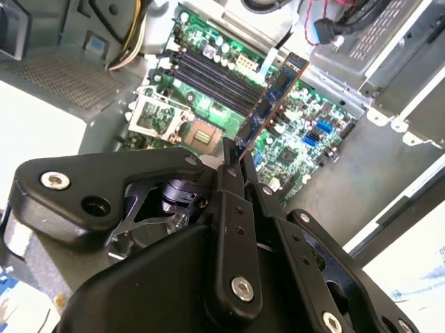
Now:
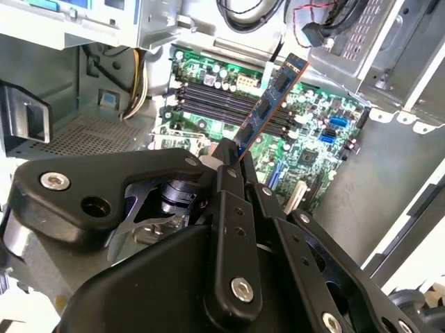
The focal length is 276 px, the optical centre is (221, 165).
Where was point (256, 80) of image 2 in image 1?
[256, 64]
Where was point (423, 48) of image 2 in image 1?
[418, 74]
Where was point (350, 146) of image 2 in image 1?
[330, 154]
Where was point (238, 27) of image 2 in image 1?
[251, 5]
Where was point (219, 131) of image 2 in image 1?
[206, 108]
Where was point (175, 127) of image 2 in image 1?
[162, 93]
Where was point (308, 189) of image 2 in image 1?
[280, 187]
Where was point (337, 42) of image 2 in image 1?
[346, 42]
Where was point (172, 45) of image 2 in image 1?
[178, 4]
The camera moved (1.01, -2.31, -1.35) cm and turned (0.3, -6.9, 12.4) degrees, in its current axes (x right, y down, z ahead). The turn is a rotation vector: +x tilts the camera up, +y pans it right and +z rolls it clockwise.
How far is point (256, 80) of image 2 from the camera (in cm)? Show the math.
Same point in image 1: (256, 64)
Lens distortion: small
With the camera's turn undone = (256, 64) rotated by (-0.3, 6.9, -12.4) degrees = (267, 55)
Disparity in y = 55 − 80 = -25 px
Pixels from centre = 55 − 165 = -110 px
Depth = (focal length × move down − pixels from centre × move ahead) ÷ disparity = (276 × (-2.31) − (-110) × (-1.35)) ÷ (-25) = (-637.56 − 148.5) ÷ (-25) = -786.06 ÷ (-25) = 31.4 cm
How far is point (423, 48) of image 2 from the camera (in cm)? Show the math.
Same point in image 1: (418, 74)
Lens distortion: small
With the camera's turn undone = (418, 74) rotated by (-0.3, 6.9, -12.4) degrees = (445, 19)
Disparity in y = 19 − 48 = -29 px
Pixels from centre = 19 − 165 = -146 px
Depth = (focal length × move down − pixels from centre × move ahead) ÷ disparity = (276 × (-2.31) − (-146) × (-1.35)) ÷ (-29) = (-637.56 − 197.1) ÷ (-29) = -834.66 ÷ (-29) = 28.8 cm
